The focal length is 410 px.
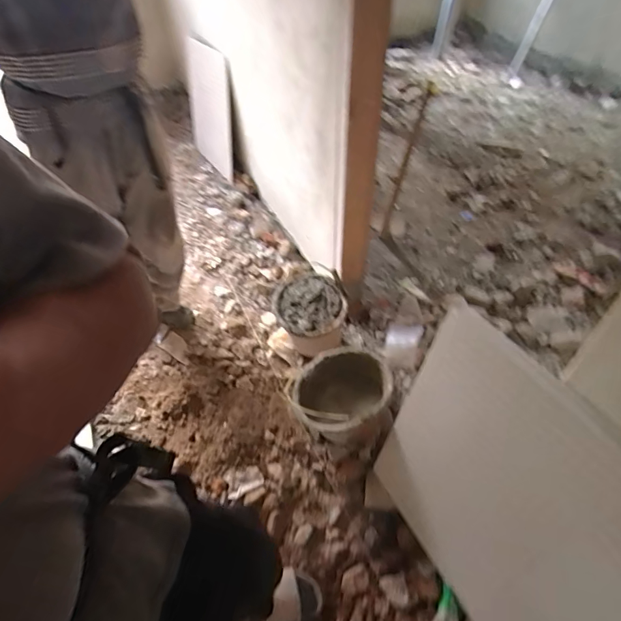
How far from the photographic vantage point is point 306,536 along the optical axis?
1.11 m

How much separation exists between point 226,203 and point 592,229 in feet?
5.70

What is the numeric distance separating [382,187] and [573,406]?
69.39 inches

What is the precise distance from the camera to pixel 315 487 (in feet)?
3.90

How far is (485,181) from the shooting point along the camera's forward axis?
7.320 ft

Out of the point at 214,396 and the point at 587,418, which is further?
the point at 214,396

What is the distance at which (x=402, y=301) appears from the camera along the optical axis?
167.2 cm

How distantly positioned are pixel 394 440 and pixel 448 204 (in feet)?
4.42

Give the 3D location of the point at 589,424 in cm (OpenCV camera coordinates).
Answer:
(46.0, 18.9, 68.3)

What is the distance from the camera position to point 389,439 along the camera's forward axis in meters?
1.16

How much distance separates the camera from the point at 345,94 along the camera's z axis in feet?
3.51

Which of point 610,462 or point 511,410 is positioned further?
point 511,410

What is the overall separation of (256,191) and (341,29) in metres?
1.21

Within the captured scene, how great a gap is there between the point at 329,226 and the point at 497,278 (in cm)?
77.8

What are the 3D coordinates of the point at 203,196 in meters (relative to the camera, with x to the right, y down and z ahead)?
(-0.565, -0.603, 2.182)

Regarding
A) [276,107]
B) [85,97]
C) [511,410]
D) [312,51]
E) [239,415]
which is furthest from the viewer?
[276,107]

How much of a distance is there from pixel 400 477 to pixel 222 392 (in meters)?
0.64

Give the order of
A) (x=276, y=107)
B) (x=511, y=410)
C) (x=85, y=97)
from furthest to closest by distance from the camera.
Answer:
(x=276, y=107)
(x=85, y=97)
(x=511, y=410)

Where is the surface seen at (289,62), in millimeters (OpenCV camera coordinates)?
(-67, -785, 1314)

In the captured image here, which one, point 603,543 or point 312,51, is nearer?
point 603,543

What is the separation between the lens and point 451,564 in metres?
0.99

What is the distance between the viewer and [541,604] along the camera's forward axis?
794mm

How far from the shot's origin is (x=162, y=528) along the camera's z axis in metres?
0.42
